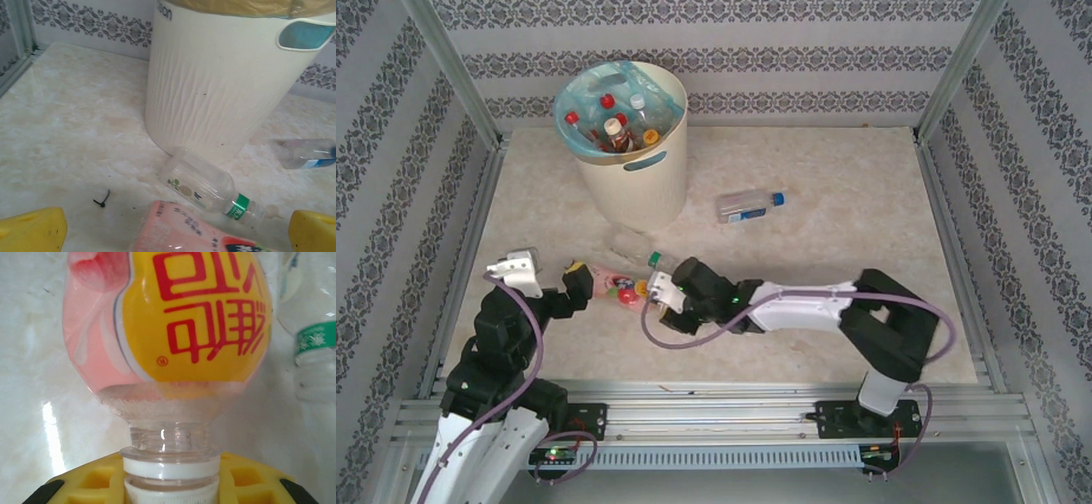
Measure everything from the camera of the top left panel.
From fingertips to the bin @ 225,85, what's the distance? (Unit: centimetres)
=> 21.7
